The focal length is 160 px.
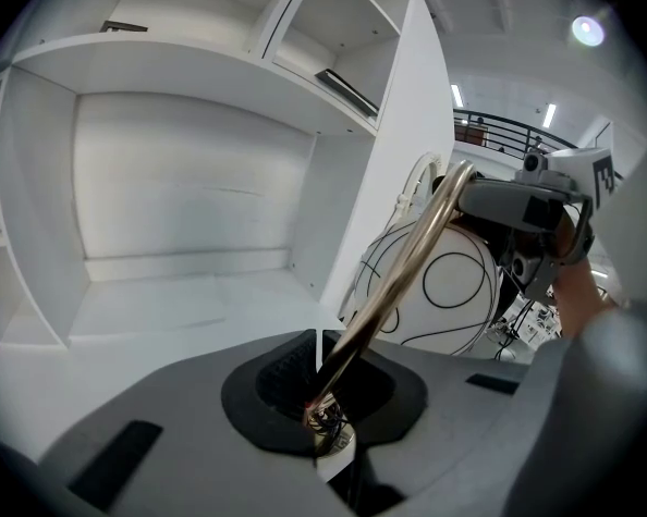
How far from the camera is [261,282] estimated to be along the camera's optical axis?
53.2 centimetres

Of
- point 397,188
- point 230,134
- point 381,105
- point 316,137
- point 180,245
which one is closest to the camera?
point 381,105

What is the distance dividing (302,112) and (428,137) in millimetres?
1186

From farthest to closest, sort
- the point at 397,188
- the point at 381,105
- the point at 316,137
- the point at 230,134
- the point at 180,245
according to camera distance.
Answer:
the point at 397,188, the point at 316,137, the point at 180,245, the point at 230,134, the point at 381,105

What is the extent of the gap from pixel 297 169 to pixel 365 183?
0.822ft

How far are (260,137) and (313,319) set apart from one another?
0.548 meters

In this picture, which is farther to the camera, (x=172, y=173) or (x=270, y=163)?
(x=270, y=163)

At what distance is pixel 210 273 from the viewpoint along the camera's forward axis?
1.539 ft

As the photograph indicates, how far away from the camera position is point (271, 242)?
0.577m

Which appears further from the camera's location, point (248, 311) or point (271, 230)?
point (271, 230)

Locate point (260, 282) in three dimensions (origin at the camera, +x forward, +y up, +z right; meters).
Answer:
(0.530, -0.082, -0.210)

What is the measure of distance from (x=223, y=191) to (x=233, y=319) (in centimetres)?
34.9

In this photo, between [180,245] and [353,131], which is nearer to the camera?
[353,131]

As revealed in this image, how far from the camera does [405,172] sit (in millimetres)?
934

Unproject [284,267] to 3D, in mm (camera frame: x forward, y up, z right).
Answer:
(665, -37, -159)

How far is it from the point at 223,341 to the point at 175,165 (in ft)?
1.431

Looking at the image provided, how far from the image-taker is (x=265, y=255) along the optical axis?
583 mm

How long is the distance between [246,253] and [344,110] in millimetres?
495

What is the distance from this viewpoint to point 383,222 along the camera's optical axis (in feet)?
3.441

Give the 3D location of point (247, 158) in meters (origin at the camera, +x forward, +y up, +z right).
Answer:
(0.389, 0.281, -0.212)

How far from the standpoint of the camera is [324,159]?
1.473 ft

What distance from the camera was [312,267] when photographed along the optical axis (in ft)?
1.783

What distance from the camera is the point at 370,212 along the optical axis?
0.897 m
